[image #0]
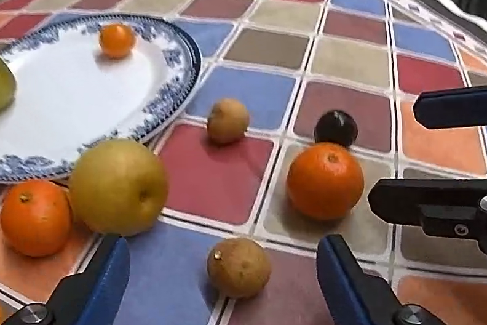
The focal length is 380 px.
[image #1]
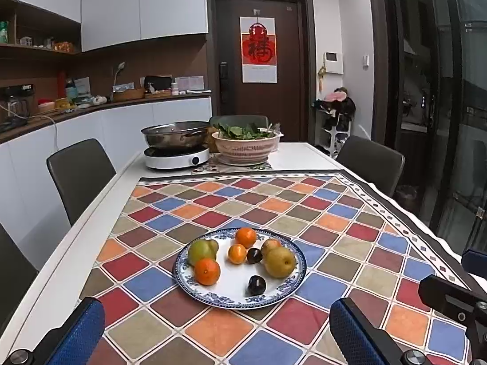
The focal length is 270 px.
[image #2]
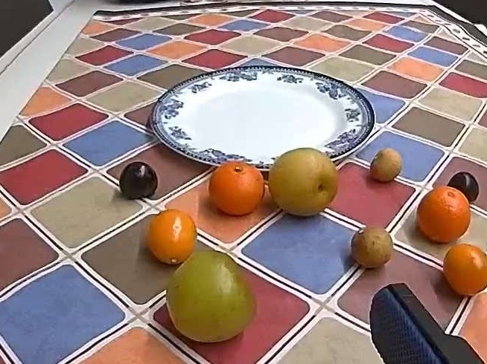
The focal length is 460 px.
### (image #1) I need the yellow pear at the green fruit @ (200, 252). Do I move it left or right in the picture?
Left.

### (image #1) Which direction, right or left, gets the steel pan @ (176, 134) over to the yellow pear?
Right.

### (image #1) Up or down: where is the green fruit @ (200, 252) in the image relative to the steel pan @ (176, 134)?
Down.

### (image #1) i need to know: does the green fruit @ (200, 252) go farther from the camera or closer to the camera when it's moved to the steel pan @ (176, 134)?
Farther.

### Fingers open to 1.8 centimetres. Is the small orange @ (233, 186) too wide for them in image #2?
Yes.

